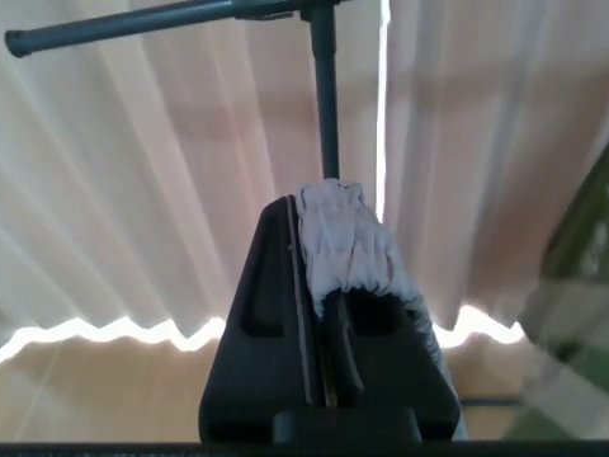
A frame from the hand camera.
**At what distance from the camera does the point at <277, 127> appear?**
around 713 millimetres

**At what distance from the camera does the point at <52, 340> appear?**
around 1400 millimetres

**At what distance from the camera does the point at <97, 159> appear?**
around 772 millimetres

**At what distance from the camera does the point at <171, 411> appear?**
around 1191 millimetres

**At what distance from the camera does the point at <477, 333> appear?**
around 1228 millimetres

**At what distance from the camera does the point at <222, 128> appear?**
around 718 millimetres

